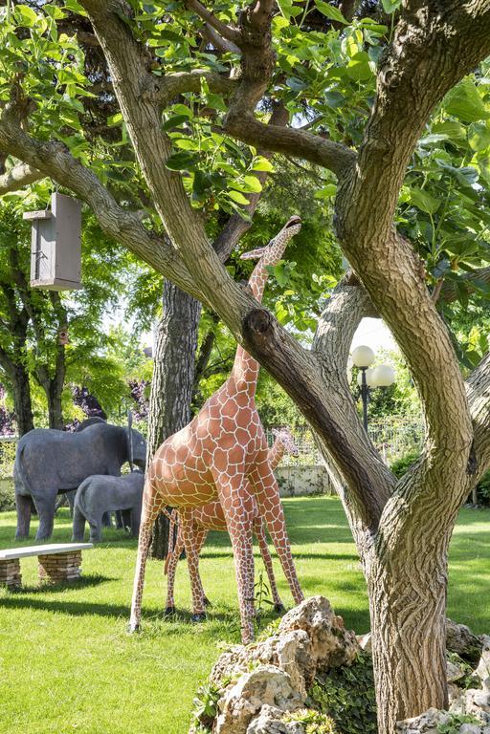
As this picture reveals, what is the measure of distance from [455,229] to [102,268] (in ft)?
50.3

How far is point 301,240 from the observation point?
1438 centimetres

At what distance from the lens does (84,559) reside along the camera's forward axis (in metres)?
9.12

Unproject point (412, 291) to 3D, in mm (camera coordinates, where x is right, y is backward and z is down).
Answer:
(546, -2408, -244)

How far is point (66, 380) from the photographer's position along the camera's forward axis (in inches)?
739

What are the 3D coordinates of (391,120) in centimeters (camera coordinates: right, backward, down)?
(40, -200, -67)

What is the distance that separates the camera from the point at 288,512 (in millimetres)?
15398

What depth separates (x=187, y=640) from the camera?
5312mm

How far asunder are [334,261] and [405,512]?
12.6 meters

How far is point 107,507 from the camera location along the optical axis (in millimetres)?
10500

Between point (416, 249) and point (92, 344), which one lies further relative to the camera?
point (92, 344)

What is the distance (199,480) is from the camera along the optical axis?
17.7 ft

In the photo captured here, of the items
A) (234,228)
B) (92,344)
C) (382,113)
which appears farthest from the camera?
(92,344)

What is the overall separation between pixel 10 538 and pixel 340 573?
19.8 feet

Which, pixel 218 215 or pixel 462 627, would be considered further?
pixel 218 215

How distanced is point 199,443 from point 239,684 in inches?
95.7

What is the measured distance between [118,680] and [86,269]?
1392 cm

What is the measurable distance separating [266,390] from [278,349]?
50.7 ft

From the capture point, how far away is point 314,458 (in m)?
22.3

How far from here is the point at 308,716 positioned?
2904 millimetres

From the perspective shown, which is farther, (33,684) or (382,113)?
(33,684)

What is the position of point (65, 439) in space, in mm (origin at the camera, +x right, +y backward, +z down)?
(-2873, -11859, 1157)

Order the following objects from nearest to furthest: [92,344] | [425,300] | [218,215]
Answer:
1. [425,300]
2. [218,215]
3. [92,344]
